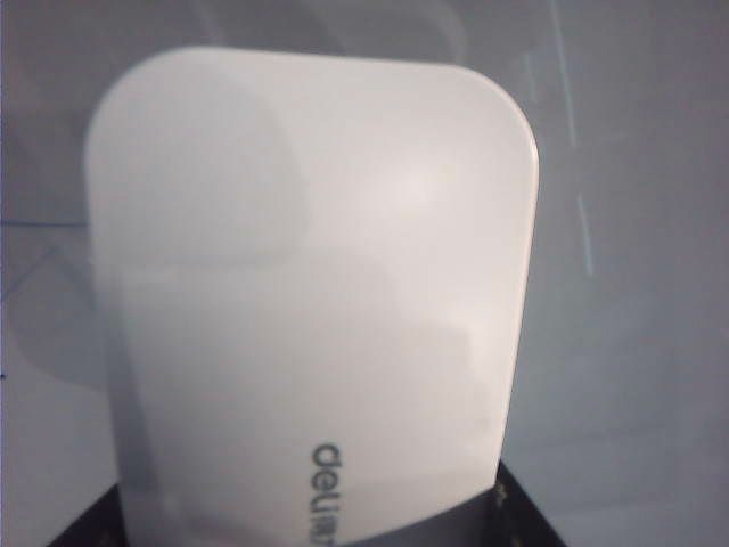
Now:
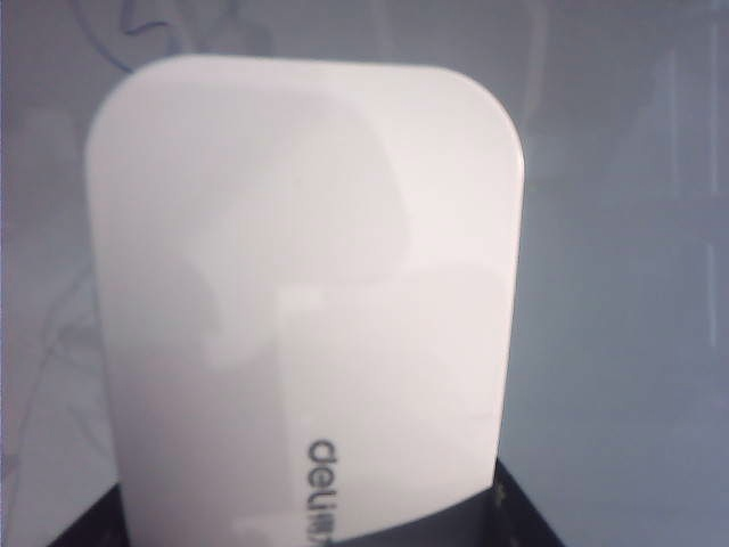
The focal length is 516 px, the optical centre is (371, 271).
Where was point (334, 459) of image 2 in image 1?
moved
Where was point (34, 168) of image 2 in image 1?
out of view
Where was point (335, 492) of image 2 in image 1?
moved
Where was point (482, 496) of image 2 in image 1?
on the gripper
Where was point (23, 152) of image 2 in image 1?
out of view
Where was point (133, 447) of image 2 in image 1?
moved
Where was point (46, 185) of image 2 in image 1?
out of view
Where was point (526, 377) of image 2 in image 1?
out of view
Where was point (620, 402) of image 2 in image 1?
out of view
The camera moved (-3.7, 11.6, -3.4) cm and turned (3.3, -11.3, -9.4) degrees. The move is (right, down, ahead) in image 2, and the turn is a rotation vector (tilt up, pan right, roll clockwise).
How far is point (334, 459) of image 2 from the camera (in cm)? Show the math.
Same point in image 1: it moved, so can't triangulate
Estimated depth: about 8.4 cm
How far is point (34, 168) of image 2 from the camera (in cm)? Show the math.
Same point in image 1: out of view, so can't triangulate
Estimated depth: about 25.0 cm
